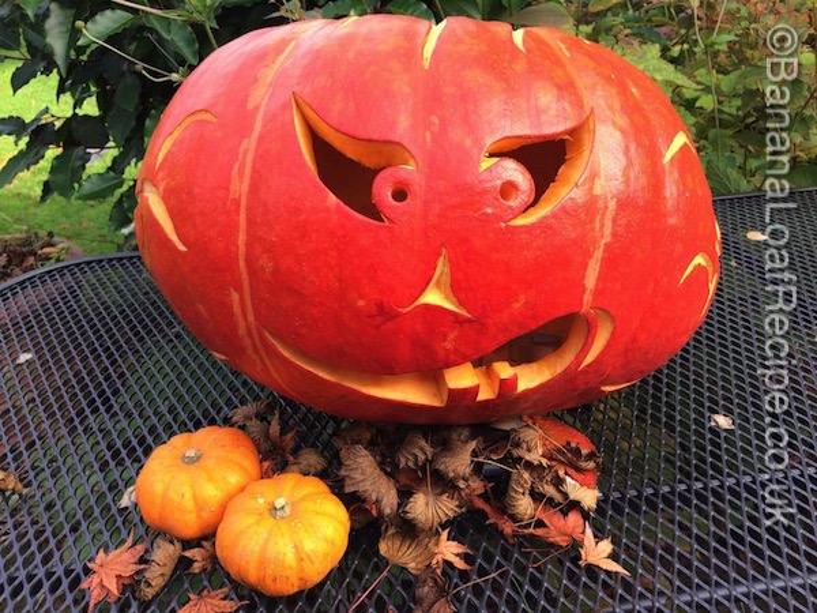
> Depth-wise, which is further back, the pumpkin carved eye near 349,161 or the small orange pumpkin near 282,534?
the pumpkin carved eye
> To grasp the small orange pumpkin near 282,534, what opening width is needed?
8.8 cm
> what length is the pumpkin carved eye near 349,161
10.0 cm
